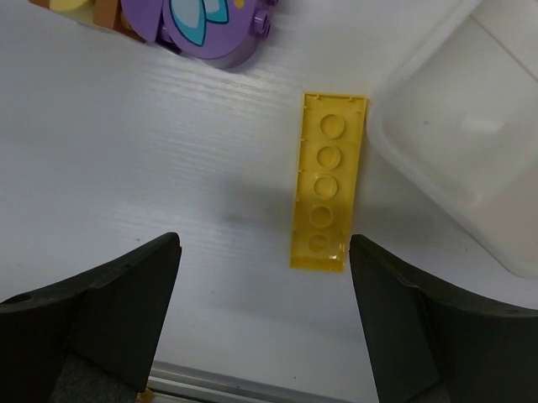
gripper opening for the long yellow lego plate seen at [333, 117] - 3 cm
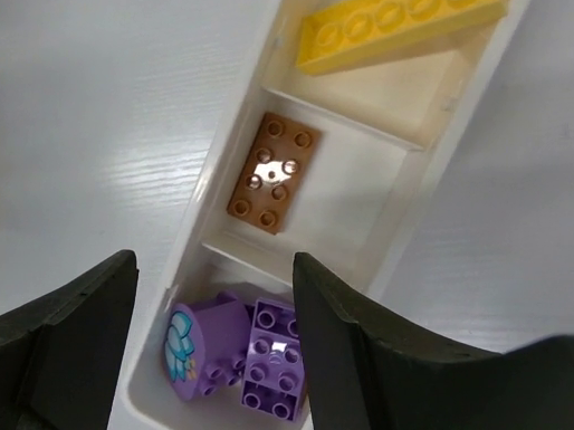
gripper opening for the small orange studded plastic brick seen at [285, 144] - 3 cm
